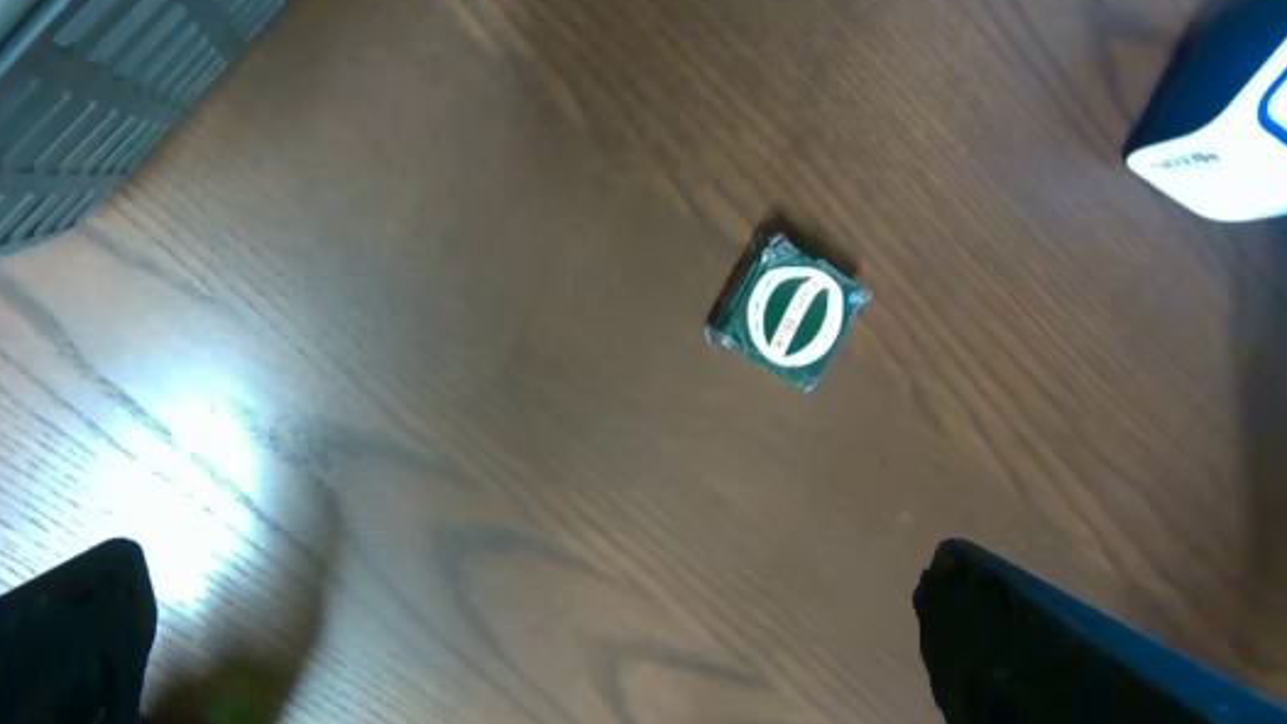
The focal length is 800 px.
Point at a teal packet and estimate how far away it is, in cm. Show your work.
Location: (786, 306)
Opposite edges: (755, 360), (817, 260)
Span in pixels = √((817 - 755)² + (360 - 260)²) = 118 px
True span ≈ 6.1 cm
Depth = focal length × true span / span in pixels = 800 × 6.1 / 118 = 41.4 cm
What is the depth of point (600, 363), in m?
0.43
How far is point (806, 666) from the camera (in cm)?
46.9
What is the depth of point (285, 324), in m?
0.39
